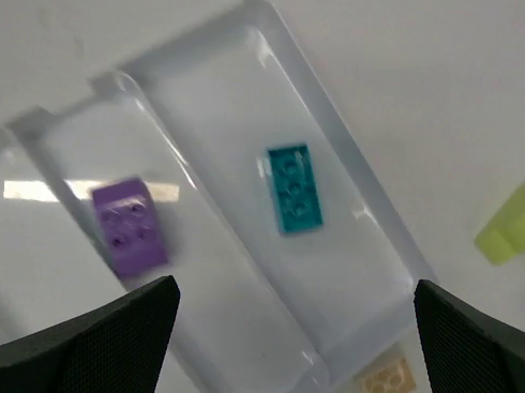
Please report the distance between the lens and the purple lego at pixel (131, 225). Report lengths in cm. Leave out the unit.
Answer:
26.4
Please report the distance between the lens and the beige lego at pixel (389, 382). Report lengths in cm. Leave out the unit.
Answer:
35.5
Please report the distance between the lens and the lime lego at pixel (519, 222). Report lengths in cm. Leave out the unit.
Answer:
35.6
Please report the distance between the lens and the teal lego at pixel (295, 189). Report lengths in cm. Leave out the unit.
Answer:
31.7
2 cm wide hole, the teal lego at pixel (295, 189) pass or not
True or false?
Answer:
False
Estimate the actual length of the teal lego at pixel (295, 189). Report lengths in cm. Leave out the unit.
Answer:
6.5
